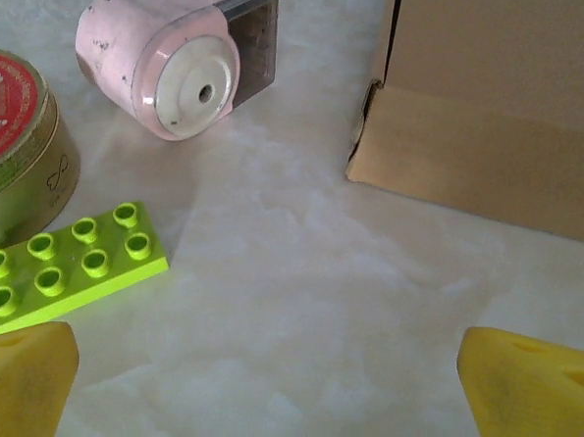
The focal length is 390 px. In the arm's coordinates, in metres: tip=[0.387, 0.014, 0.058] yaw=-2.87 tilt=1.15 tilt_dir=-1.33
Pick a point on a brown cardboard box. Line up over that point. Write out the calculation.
Brown cardboard box: at (473, 116)
Where the gripper would land: (257, 392)
Offset right in the image ≈ 0.078 m
Offset up in the image ≈ 0.085 m
Image right, in the arm's axes = (cos(yaw), sin(yaw)) = (cos(-2.87), sin(-2.87)) = (-0.963, -0.268)
Image up, in the arm's axes = (-sin(yaw), cos(yaw)) = (0.268, -0.963)
Move = offset right × image right + offset up × image up = 0.078 × (-0.963, -0.268) + 0.085 × (0.268, -0.963) = (-0.052, -0.103) m
New position = tip + move = (0.387, 0.014) + (-0.052, -0.103) = (0.335, -0.089) m
Distance to move = √((-0.052)² + (-0.103)²) = 0.115 m
Lined up to begin with (within 0.02 m)? 0.115 ≥ 0.02, so no
